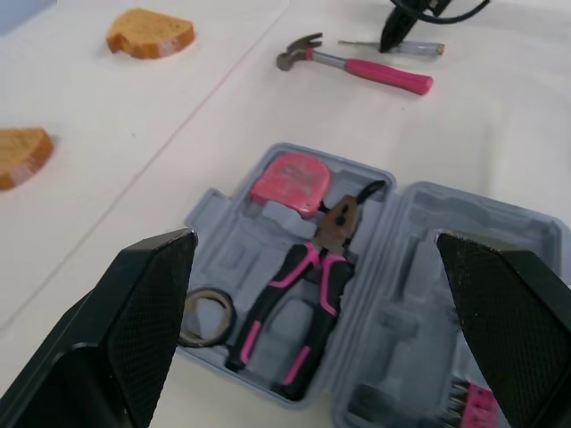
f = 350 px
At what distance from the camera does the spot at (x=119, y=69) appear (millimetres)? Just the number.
466
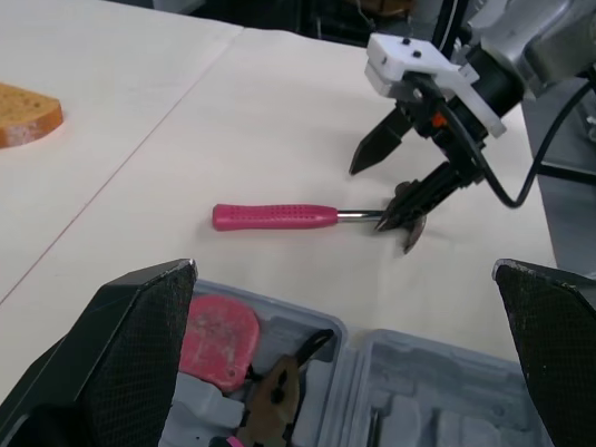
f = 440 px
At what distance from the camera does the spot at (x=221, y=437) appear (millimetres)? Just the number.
230
